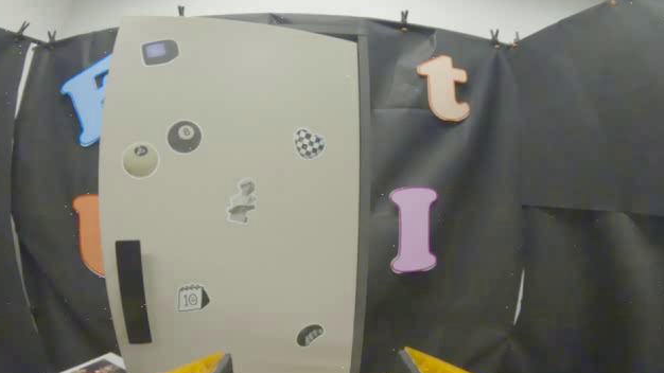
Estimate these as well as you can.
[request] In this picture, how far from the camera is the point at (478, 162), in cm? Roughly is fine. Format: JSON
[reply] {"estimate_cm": 122}
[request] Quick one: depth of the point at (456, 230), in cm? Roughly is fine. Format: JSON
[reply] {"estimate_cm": 119}
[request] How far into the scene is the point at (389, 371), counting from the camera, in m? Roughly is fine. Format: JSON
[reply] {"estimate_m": 1.12}
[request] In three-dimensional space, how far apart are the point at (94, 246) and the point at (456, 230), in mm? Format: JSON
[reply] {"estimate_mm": 1239}
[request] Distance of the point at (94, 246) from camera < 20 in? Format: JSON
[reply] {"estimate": false}
